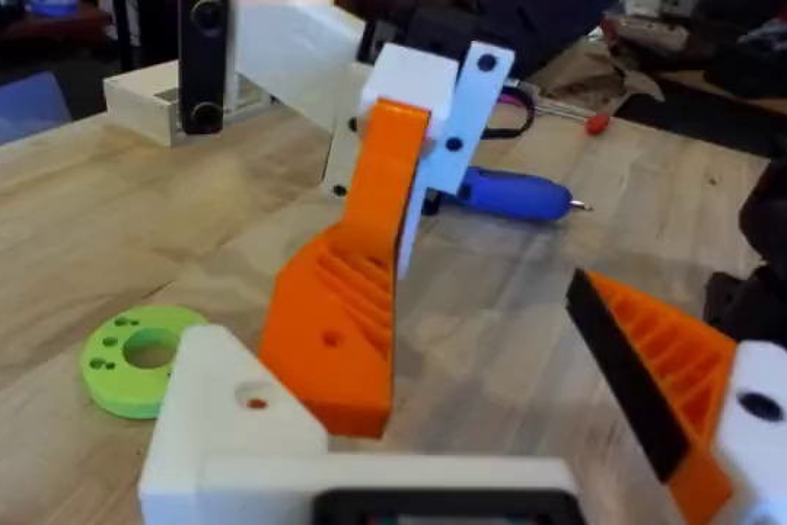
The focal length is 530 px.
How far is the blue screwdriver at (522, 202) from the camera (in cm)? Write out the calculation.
Real span ~ 4.5 cm
Opposite edges: (520, 219), (527, 175)
Span in pixels = sqrt((527 - 520)**2 + (219 - 175)**2) = 45 px
Depth = focal length * real span / span in pixels = 530 * 4.5 / 45 = 53.0 cm
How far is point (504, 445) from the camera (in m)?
0.336
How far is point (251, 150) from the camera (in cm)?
63.4
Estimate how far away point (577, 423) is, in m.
0.355
